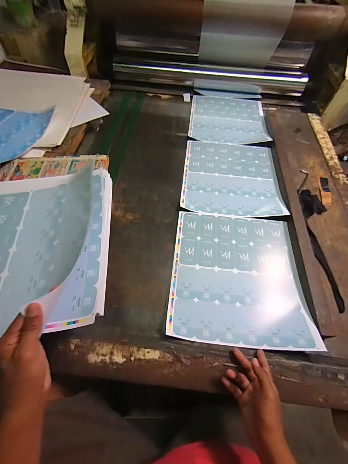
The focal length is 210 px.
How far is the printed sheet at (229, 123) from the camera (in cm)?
102.8
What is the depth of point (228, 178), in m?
0.802
